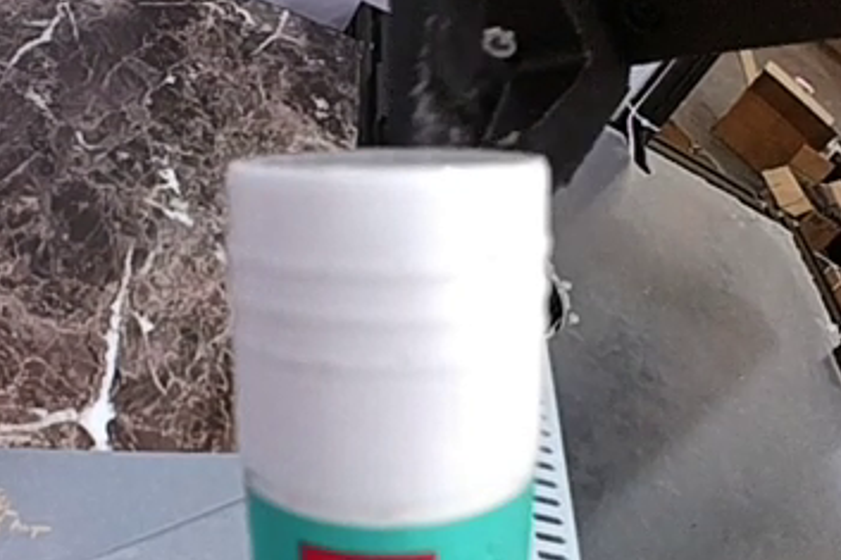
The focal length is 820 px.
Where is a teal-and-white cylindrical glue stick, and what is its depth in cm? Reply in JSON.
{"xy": [384, 268], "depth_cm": 4.7}
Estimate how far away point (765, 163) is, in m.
3.379
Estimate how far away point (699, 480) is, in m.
0.475
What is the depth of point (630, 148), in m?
0.750
